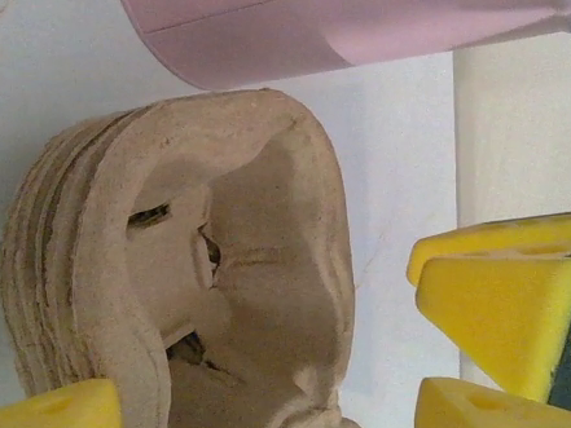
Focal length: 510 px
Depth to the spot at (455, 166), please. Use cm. Roughly 59.7 centimeters.
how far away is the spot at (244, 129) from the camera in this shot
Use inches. Roughly 5.0 inches.
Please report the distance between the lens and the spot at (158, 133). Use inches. Roughly 4.0 inches.
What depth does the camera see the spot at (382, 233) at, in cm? Roughly 38.8 centimeters.
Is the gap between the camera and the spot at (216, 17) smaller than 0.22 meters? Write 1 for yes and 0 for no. 1
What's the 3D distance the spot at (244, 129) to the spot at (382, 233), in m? Roughly 0.277 meters.
